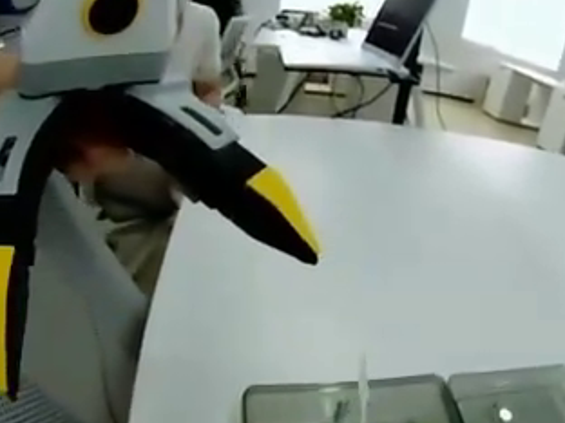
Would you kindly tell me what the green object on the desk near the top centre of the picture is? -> It is a leafy green plant.
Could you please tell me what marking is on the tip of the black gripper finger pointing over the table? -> A yellow stripe
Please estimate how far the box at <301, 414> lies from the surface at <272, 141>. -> ~48 cm
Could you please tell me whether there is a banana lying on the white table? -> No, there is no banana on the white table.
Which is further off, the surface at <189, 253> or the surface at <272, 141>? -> the surface at <272, 141>
